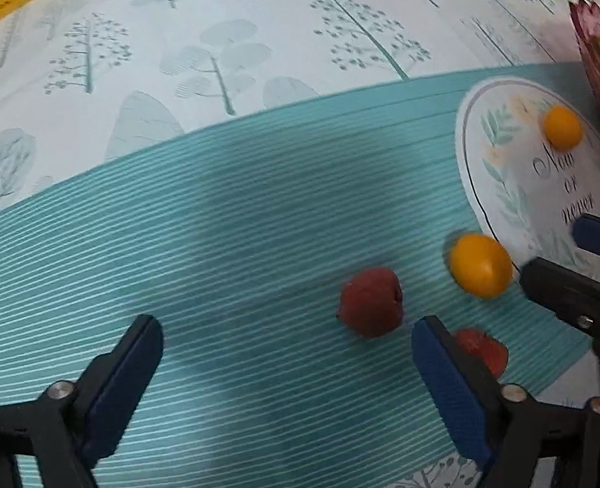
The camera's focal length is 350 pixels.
What is the direct line distance between point (271, 475) and the tablecloth located at (229, 206) in mm? 145 mm
What is the direct line distance between point (536, 27) and point (368, 219) in mm? 342 mm
What is the direct line distance between point (86, 56) and point (507, 17) in mm? 426 mm
What is the direct line distance between point (115, 113) and point (76, 115) in mm? 36 mm
